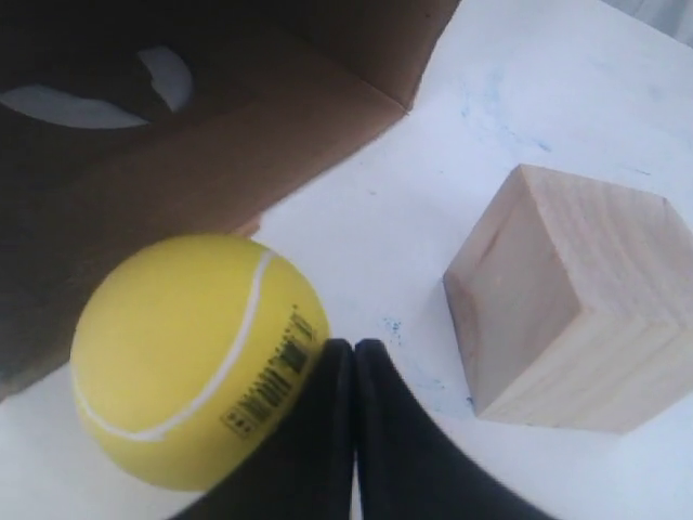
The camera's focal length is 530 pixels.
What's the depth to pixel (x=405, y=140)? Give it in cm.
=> 28.8
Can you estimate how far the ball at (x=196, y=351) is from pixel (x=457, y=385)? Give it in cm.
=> 11.3
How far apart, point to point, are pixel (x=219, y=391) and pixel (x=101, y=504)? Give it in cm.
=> 6.2
